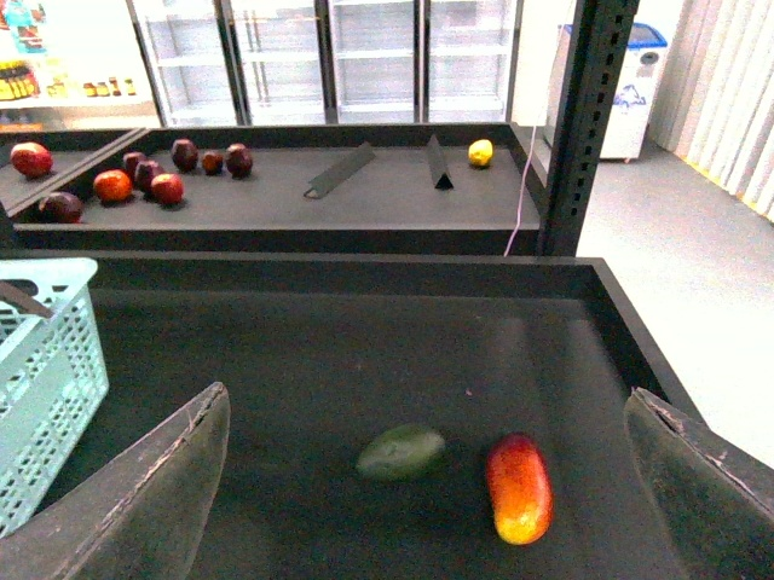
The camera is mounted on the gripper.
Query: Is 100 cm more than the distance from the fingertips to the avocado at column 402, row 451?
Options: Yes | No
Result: Yes
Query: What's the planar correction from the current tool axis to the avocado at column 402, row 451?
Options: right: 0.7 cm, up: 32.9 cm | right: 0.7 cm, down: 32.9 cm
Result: right: 0.7 cm, down: 32.9 cm
